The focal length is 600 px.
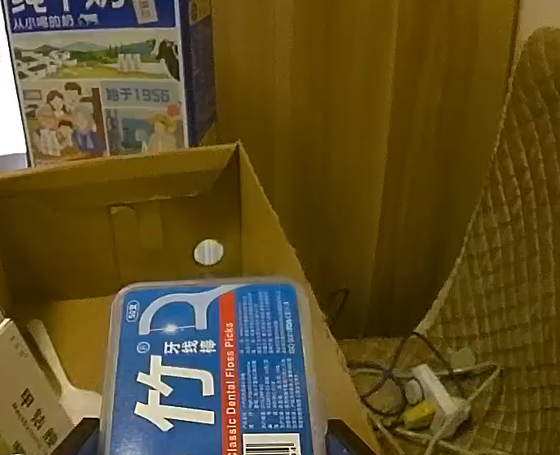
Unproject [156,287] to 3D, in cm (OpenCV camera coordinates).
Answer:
(-3.1, 1.5, 15.1)

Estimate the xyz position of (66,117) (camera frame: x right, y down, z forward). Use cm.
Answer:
(-24.8, -13.3, 68.0)

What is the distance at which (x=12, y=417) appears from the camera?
284mm

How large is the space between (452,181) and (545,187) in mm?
251

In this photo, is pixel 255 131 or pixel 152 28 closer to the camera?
pixel 152 28

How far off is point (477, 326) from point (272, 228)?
0.613 m

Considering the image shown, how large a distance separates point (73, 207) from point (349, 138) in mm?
522

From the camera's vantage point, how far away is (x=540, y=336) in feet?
2.411

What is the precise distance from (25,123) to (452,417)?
67.0 cm

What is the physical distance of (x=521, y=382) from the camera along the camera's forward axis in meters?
0.766

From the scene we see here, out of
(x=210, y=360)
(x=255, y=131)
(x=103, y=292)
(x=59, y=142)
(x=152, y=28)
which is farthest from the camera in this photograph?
(x=255, y=131)

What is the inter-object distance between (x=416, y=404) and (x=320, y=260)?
0.296 metres

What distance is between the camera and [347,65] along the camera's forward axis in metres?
0.843

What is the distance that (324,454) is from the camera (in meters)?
0.121

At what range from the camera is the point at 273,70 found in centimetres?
82.2

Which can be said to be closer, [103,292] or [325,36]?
[103,292]

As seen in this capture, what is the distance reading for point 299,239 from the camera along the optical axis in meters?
0.974

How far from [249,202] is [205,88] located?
280 mm

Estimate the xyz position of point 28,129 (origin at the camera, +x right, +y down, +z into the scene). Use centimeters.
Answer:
(-30.3, -12.6, 69.7)

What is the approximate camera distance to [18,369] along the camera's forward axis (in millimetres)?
294

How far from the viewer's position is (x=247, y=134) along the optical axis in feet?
2.829

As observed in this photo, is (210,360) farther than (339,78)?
No

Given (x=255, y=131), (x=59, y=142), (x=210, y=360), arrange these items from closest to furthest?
1. (x=210, y=360)
2. (x=59, y=142)
3. (x=255, y=131)
